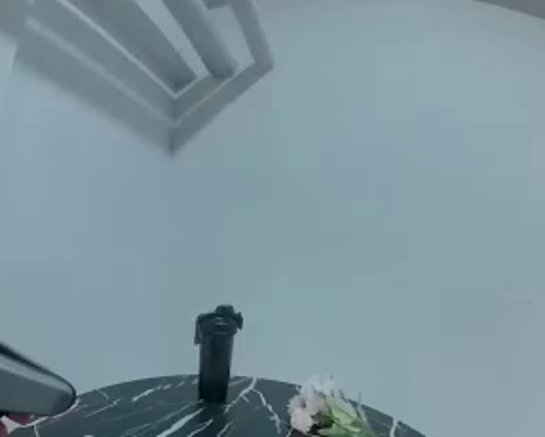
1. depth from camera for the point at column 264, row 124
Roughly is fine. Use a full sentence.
The z-distance from the camera to the point at column 264, row 124 is 55 in.
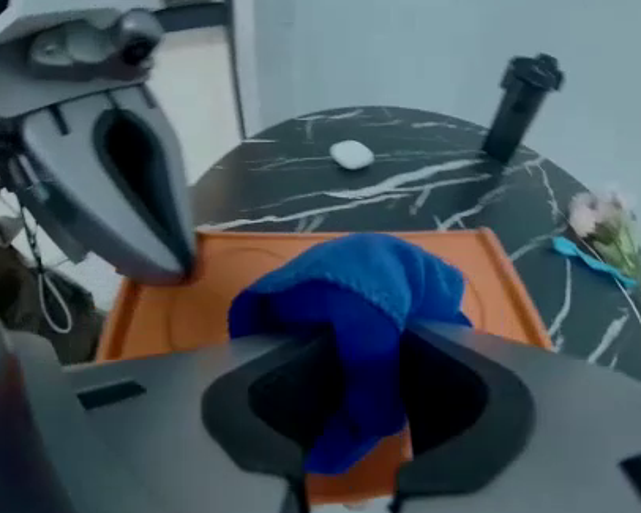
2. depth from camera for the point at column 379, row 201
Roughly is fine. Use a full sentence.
The z-distance from the camera to the point at column 379, row 201 is 11 in.
